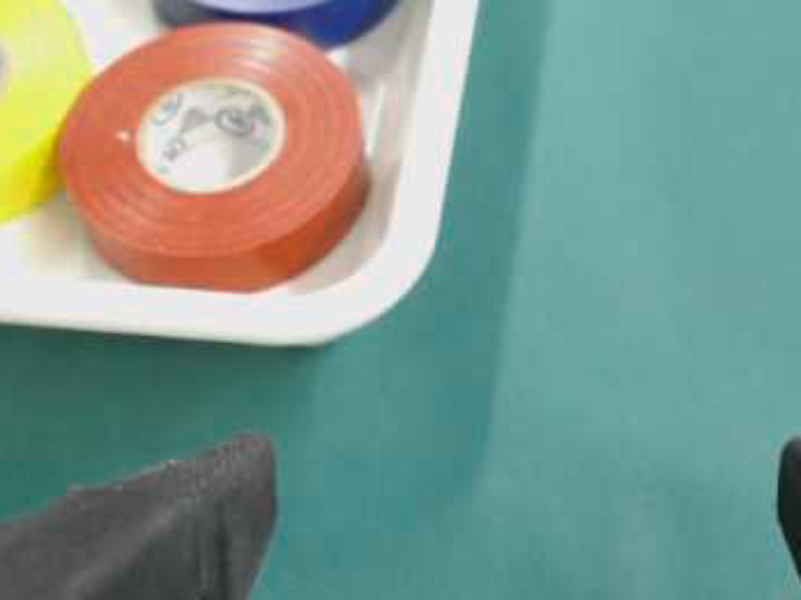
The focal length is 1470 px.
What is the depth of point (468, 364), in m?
0.346
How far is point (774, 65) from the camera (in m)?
0.394
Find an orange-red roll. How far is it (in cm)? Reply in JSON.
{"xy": [215, 148], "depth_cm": 36.3}
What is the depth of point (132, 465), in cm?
33.5
